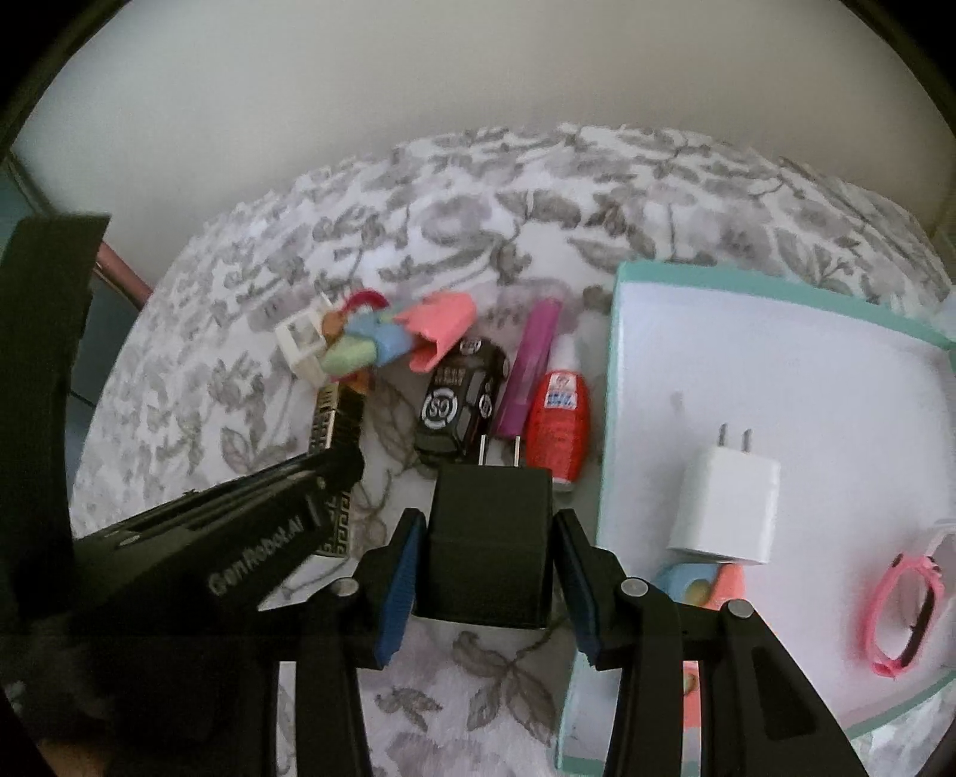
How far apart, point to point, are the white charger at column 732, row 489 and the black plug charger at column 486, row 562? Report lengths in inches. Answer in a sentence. A straight line from the white charger at column 732, row 489 to the black plug charger at column 486, row 562 would be 3.8 inches long.
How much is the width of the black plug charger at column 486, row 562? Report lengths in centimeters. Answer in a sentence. The black plug charger at column 486, row 562 measures 3.7 centimeters across.
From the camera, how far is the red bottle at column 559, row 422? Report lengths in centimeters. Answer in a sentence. The range from the camera to the red bottle at column 559, row 422 is 15.8 centimeters.
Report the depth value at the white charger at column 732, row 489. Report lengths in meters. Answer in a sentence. In camera coordinates, the white charger at column 732, row 489 has a depth of 0.116 meters.
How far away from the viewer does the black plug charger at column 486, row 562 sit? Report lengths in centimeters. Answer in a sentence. Measured from the camera, the black plug charger at column 486, row 562 is 10.2 centimeters away.
